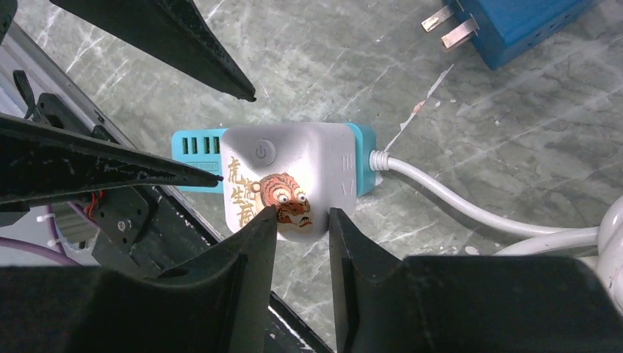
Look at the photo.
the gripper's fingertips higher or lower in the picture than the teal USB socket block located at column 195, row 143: Lower.
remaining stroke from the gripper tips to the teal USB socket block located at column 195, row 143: 10 centimeters.
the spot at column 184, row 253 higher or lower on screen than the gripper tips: Lower.
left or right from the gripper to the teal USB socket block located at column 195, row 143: Left.
